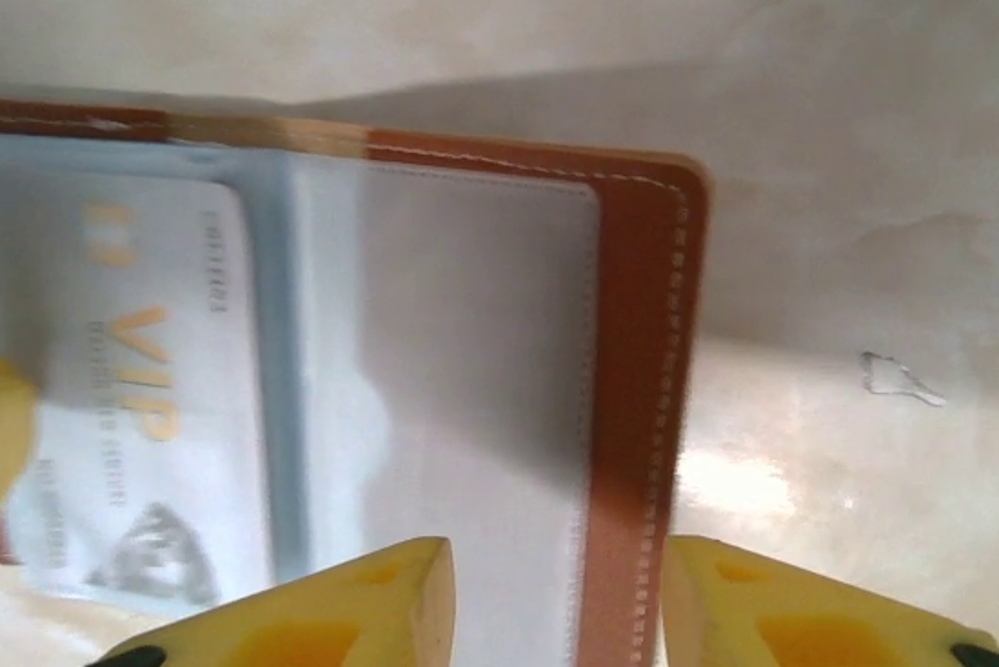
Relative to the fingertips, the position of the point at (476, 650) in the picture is lower.
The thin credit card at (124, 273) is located 4 in from the end effector's fingertips.
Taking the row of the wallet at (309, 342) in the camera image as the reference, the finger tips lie below it.
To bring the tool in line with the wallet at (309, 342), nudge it left.
